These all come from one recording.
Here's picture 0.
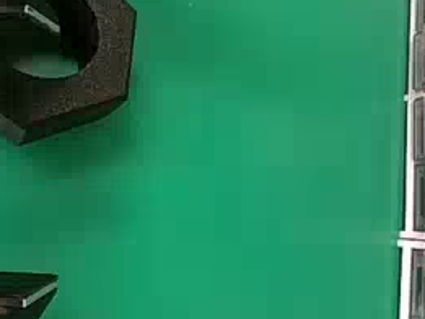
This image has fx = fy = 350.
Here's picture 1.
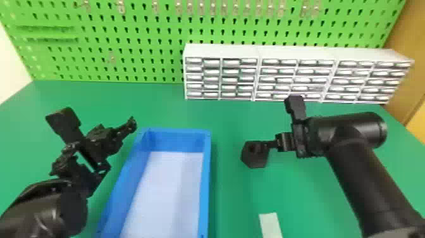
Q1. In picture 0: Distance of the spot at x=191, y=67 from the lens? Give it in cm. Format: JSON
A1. {"result_cm": 29.2}

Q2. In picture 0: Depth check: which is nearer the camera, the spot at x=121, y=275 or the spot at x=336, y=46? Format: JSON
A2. {"result": "spot at x=121, y=275"}

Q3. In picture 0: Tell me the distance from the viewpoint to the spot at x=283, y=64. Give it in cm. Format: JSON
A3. {"result_cm": 33.7}

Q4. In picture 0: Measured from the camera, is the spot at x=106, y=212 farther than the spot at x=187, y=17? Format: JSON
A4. {"result": false}

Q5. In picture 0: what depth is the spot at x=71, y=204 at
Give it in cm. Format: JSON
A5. {"result_cm": 23.9}

